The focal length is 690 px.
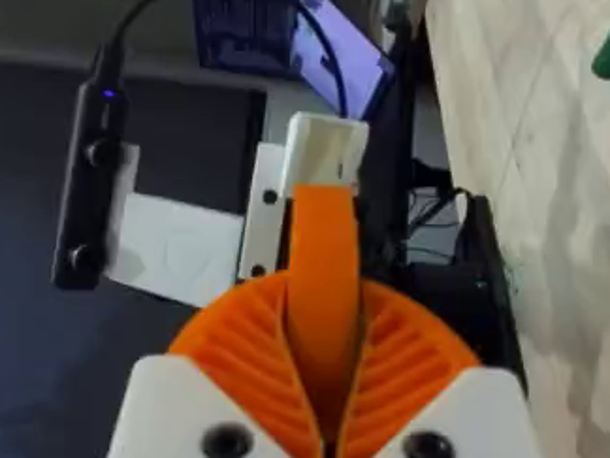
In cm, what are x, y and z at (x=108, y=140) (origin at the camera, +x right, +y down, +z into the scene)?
(-11.7, -5.2, 41.3)

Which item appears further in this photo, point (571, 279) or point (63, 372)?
point (63, 372)

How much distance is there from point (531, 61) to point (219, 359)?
17.75 inches

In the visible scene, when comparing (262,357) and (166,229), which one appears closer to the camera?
(262,357)

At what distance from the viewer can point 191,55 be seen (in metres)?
2.836

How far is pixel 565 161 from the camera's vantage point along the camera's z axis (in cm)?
43.8

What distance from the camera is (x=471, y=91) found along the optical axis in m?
0.664

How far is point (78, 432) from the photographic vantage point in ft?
7.136

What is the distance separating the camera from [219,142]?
8.788ft

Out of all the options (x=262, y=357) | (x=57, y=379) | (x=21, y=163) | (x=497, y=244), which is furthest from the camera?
(x=21, y=163)

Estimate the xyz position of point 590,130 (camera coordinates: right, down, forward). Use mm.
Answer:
(170, -58, 410)

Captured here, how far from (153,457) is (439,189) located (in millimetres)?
977

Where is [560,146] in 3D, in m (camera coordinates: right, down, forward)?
(0.166, -0.054, 0.447)

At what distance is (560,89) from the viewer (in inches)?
18.03

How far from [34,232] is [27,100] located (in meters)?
0.579

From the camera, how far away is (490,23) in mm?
629

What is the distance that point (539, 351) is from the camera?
0.442m

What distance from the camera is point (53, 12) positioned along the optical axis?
2.723m

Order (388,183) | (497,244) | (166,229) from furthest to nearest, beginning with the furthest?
(388,183) > (497,244) > (166,229)

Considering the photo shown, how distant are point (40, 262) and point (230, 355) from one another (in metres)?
2.459

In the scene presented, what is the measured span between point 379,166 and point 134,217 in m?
0.678

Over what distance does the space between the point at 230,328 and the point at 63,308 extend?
2364 mm

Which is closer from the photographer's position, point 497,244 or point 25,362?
point 497,244
